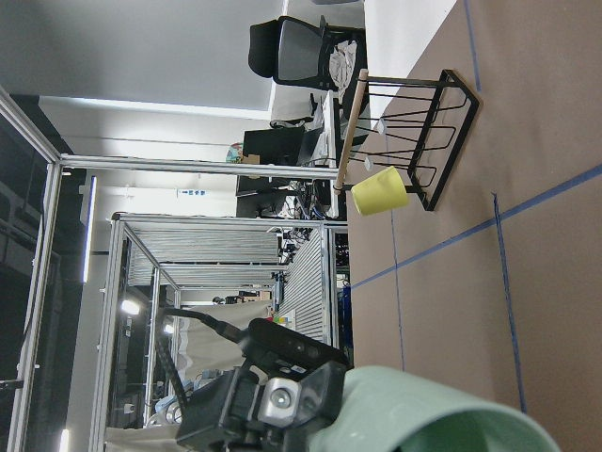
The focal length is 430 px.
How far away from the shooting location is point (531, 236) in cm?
55.1

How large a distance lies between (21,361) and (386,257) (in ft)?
3.35

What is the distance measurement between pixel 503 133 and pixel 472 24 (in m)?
0.21

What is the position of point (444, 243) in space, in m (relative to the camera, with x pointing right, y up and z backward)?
(0.255, -0.034, -0.779)

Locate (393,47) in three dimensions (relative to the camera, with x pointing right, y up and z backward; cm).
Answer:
(28.5, 55.2, -135.7)

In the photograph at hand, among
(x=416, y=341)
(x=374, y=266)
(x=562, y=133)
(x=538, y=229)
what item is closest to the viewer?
(x=562, y=133)

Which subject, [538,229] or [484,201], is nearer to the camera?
[538,229]

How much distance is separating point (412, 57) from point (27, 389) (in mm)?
1388

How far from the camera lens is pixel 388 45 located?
54.98 inches

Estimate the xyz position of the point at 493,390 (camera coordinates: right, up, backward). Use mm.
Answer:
(275, -238, -624)

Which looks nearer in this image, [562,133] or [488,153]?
[562,133]

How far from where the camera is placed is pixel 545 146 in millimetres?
531

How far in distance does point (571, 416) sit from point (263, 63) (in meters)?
3.06

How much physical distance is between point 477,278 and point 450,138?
24.8cm

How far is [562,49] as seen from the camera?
1.647 ft

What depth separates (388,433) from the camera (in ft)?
0.65

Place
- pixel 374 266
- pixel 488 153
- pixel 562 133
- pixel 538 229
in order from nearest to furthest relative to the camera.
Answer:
pixel 562 133
pixel 538 229
pixel 488 153
pixel 374 266

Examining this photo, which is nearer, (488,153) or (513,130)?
(513,130)

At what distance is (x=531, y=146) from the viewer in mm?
554

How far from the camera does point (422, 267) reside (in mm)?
866

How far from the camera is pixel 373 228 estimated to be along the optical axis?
117.2cm

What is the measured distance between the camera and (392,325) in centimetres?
102.3

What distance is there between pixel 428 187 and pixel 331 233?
1215 mm
